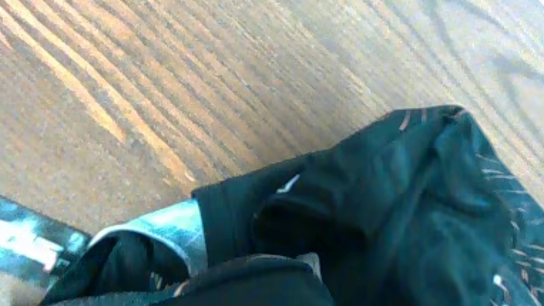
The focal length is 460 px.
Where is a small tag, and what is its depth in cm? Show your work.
Pixel: (16, 236)
Edges: (6, 272), (34, 211)
Size in pixels = √((34 - 6)² + (272 - 211)²) = 67 px
Actual size ≈ 3.0 cm
Depth = focal length × actual size / size in pixels = 460 × 3.0 / 67 = 20.6 cm
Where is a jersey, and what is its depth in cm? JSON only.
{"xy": [479, 293], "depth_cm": 27.8}
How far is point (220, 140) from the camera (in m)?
0.263
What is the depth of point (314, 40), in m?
0.305
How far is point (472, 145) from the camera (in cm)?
29.8
